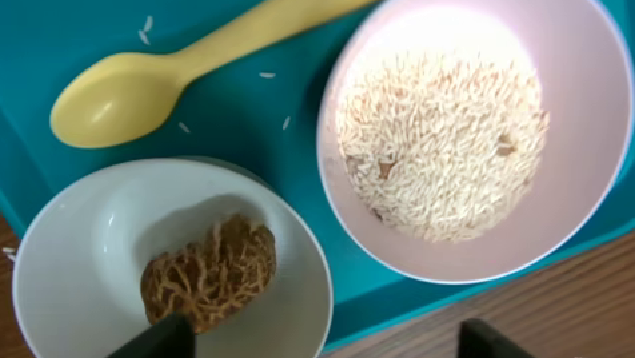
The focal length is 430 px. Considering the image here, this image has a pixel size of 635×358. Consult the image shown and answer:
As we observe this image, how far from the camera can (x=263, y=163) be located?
19.8 cm

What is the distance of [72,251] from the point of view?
0.168 metres

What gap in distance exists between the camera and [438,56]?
0.172m

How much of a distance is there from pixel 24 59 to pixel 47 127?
28 mm

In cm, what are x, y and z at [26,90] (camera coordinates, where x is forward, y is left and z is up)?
(18.1, 12.0, 3.7)

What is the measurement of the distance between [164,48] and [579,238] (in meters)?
0.216

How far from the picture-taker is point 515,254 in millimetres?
179

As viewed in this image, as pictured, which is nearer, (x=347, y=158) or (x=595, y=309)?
(x=347, y=158)

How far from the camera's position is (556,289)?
0.783ft

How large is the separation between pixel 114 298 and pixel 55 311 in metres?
0.026

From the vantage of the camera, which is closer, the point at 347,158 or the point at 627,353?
the point at 347,158

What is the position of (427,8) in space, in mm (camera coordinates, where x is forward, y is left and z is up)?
(164, -42, 65)

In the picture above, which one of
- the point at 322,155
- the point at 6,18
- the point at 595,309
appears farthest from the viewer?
the point at 595,309

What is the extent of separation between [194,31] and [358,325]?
0.519 ft

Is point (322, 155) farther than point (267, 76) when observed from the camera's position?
No

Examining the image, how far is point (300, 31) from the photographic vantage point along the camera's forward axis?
17.4 cm

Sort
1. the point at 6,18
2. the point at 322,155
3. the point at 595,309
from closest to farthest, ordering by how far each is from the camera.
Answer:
the point at 322,155, the point at 6,18, the point at 595,309

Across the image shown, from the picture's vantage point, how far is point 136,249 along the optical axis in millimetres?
196

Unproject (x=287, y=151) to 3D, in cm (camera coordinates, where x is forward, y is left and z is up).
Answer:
(19.7, 1.3, 1.2)

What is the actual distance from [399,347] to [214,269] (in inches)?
4.82

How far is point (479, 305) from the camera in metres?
0.239

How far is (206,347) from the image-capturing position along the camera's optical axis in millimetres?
206

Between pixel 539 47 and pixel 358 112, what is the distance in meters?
0.076
